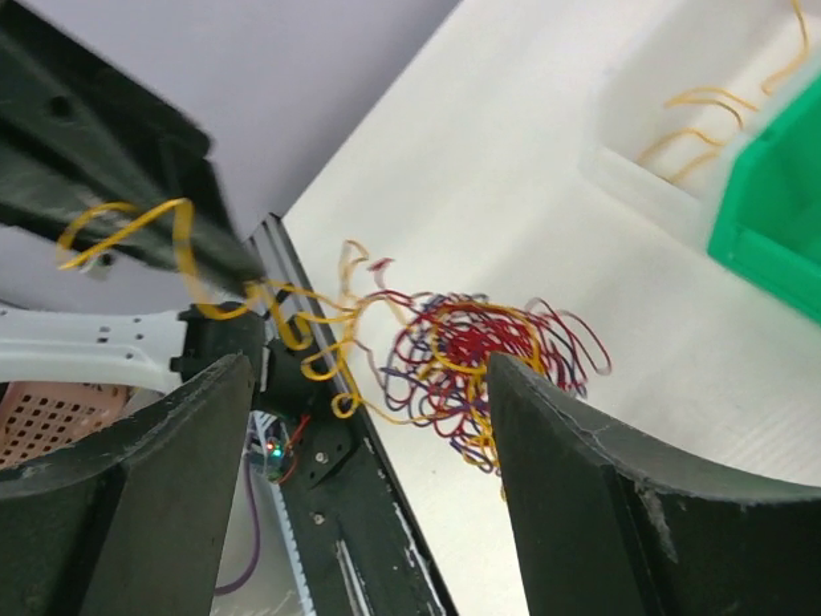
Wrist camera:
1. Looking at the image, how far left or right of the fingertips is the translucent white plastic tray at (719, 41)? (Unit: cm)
right 23.8
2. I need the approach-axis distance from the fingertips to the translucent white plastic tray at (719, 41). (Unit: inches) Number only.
11.7
